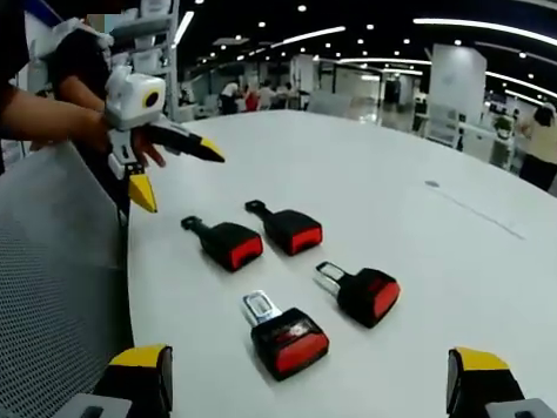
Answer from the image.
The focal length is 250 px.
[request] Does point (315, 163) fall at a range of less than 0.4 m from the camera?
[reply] no
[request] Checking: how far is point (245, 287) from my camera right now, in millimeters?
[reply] That's 255 mm.
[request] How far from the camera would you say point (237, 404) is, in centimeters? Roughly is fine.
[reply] Approximately 14 cm.
